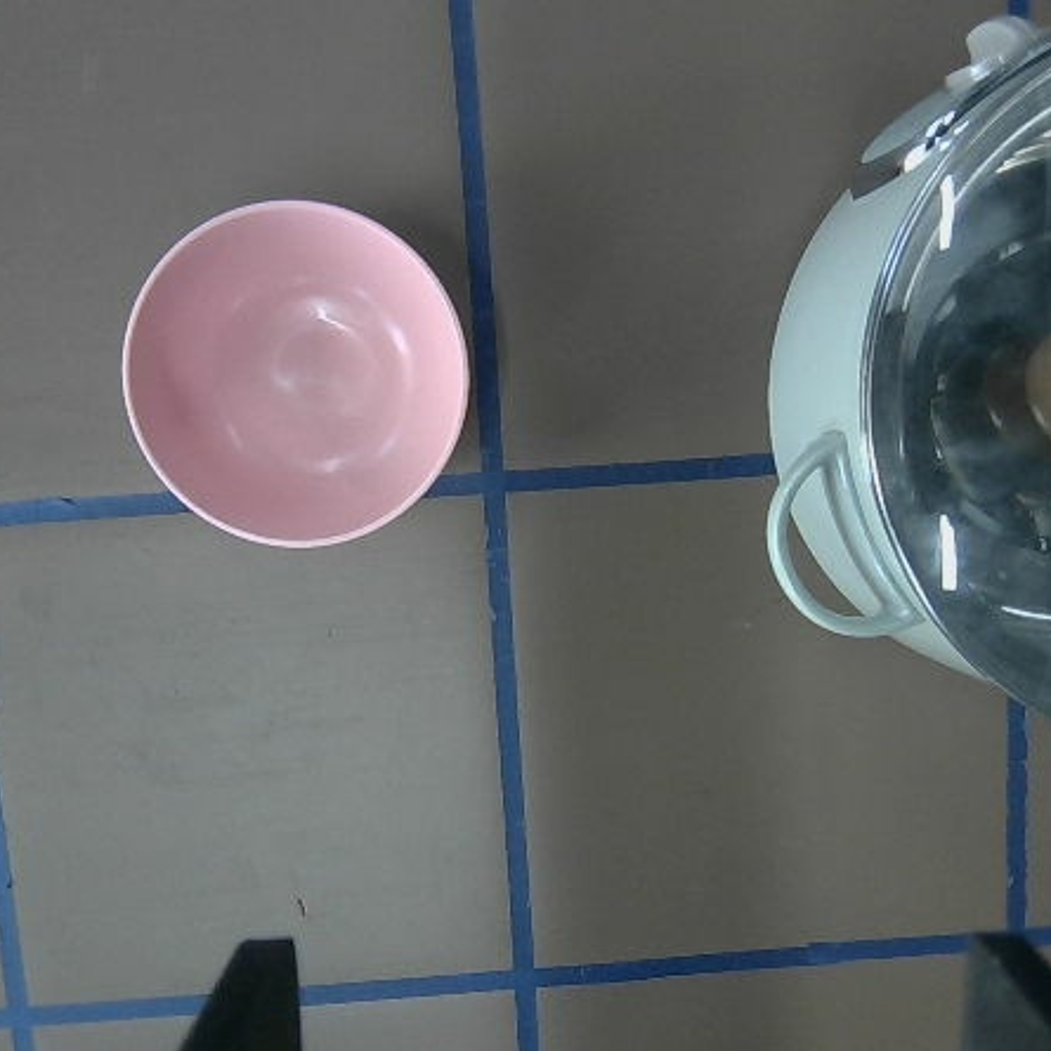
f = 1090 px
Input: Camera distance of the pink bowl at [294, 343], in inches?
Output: 18.4 in.
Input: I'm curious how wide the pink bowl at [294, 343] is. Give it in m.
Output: 0.133 m.
